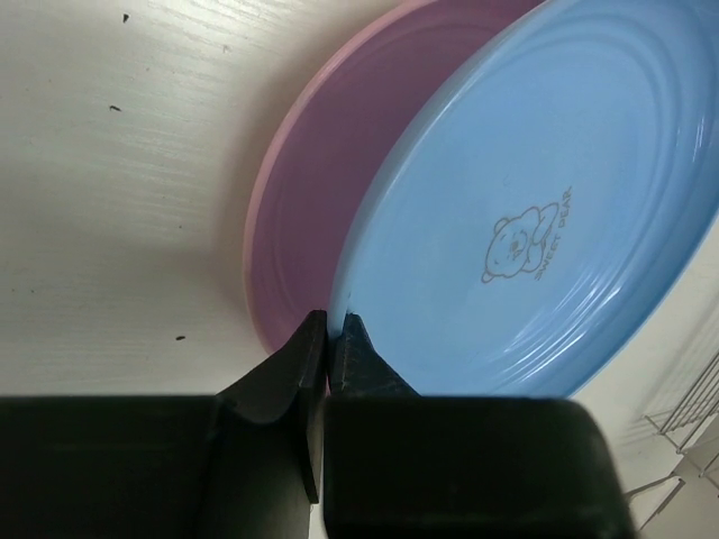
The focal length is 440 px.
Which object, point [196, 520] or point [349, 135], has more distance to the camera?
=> Point [349, 135].
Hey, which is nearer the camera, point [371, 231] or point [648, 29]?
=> Point [371, 231].
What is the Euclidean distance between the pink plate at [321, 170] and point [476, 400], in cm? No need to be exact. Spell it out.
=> Fifteen centimetres.
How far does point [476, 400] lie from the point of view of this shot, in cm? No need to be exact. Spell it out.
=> Three centimetres.
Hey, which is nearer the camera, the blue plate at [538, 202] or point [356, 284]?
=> Point [356, 284].
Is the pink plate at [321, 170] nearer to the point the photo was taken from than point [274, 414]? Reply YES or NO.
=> NO.
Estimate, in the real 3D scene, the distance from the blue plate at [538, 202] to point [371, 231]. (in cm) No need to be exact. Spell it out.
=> Nine centimetres.
